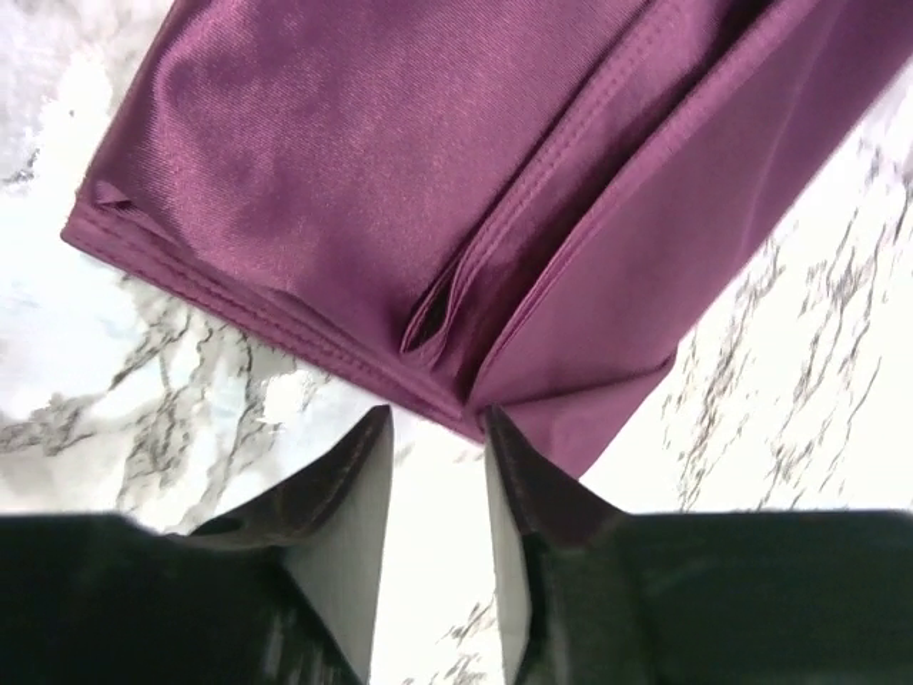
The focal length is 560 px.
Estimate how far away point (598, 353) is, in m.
0.188
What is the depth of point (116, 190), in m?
0.128
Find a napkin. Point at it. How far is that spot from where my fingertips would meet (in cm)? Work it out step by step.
Where the fingertips would meet: at (437, 419), depth ≈ 14.9 cm
Napkin: at (428, 157), depth ≈ 15.2 cm
Ahead = object depth - fingertip depth = 15.2 - 14.9 = 0.3 cm
Right of the fingertips ≈ -0.3 cm
Down from the fingertips ≈ -7.0 cm
Distance = √(ahead² + right² + down²) = √(0.3² + (-0.3)² + (-7.0)²) = 7.0 cm
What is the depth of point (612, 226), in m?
0.171
